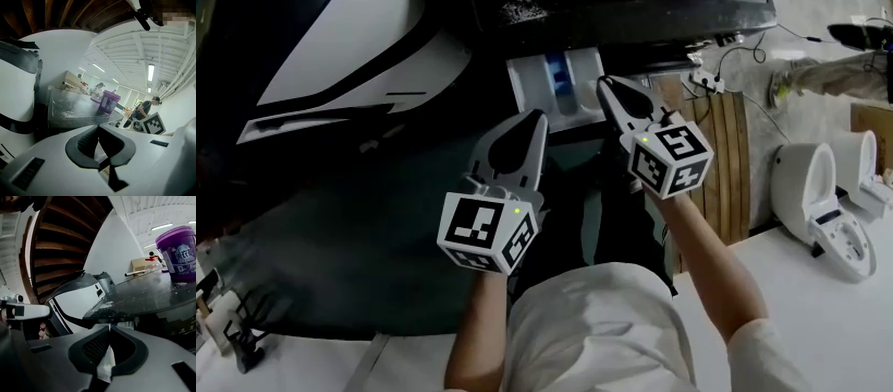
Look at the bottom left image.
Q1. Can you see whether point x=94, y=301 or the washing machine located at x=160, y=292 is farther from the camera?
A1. point x=94, y=301

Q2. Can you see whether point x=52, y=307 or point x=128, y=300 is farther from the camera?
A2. point x=52, y=307

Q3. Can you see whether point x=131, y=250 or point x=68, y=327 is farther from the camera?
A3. point x=131, y=250

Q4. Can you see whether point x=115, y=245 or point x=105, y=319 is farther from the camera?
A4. point x=115, y=245

